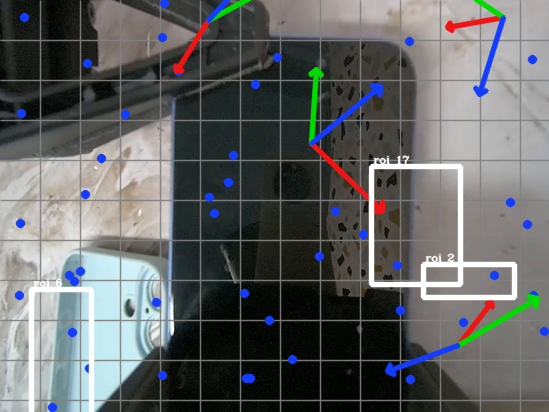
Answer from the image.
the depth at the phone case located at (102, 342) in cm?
15.1 cm
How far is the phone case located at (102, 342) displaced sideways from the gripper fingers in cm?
Left by 9.0 cm
